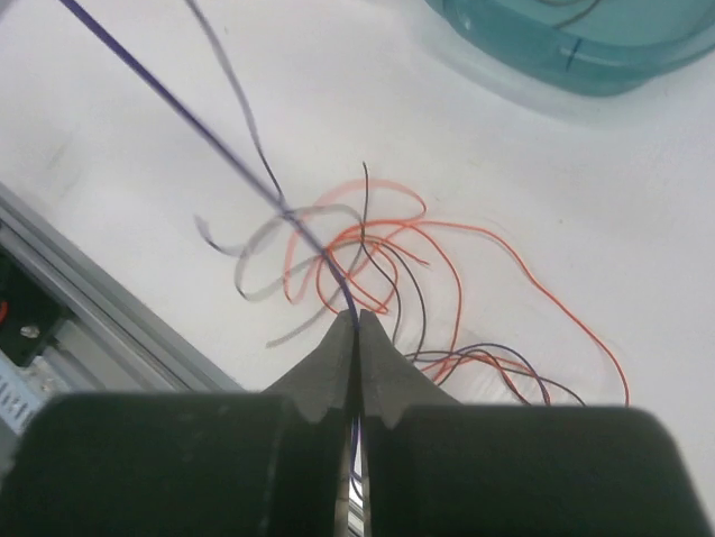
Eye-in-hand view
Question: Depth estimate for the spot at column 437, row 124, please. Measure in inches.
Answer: 15.2

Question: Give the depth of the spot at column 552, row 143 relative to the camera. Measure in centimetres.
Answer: 36.1

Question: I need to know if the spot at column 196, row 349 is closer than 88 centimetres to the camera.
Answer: Yep

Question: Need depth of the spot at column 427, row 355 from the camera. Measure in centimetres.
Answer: 34.3

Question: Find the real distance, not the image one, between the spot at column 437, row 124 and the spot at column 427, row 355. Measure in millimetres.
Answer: 200

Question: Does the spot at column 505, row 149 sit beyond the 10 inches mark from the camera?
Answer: Yep

